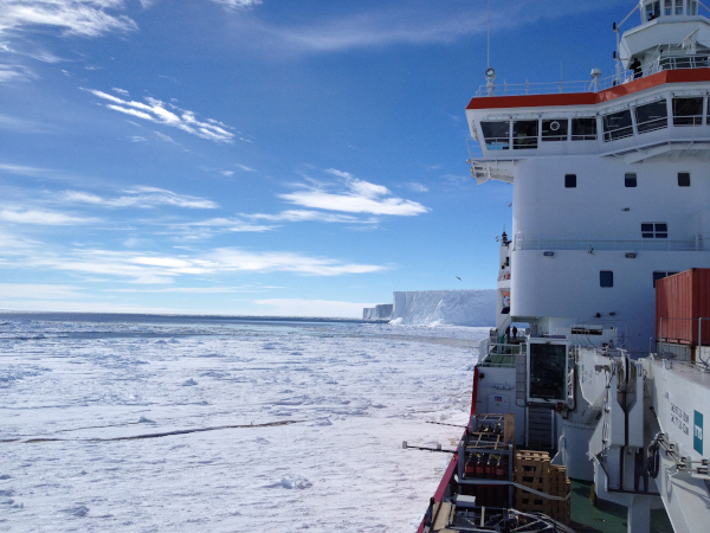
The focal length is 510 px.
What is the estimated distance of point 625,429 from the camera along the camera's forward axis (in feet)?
19.0

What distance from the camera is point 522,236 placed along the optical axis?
1430 cm

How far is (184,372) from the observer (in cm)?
2475

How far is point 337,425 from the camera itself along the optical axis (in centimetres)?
1396

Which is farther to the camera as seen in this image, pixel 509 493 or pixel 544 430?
pixel 544 430

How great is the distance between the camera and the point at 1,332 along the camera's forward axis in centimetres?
6084

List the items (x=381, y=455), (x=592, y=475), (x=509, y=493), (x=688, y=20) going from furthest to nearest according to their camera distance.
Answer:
(x=688, y=20)
(x=381, y=455)
(x=592, y=475)
(x=509, y=493)

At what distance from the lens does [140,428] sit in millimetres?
13266

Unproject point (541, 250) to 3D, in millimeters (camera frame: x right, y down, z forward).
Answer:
(4935, -423, 13445)

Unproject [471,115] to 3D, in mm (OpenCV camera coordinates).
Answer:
(3508, -4541, 15281)

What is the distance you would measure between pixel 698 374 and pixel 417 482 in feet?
20.9

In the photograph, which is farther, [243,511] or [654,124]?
[654,124]

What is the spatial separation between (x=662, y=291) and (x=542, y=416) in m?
3.79

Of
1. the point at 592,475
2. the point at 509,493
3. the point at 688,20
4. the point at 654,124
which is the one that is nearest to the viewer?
the point at 509,493

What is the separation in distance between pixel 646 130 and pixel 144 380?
2046 cm

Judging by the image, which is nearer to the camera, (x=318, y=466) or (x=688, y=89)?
(x=318, y=466)

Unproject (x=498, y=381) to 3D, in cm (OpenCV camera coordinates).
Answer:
(336, 270, 1188)

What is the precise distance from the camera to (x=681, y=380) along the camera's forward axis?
416 centimetres

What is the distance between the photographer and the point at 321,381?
883 inches

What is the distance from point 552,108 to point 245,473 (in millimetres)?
12424

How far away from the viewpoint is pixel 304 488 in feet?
29.6

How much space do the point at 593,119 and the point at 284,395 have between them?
13.7 m

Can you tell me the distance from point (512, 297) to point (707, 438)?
1060 cm
